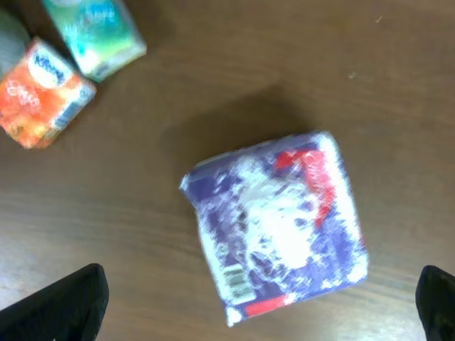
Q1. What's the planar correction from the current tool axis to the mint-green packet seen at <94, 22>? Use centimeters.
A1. Left by 13.2 centimetres, then up by 7.7 centimetres.

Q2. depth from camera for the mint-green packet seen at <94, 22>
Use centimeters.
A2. 24.1 centimetres.

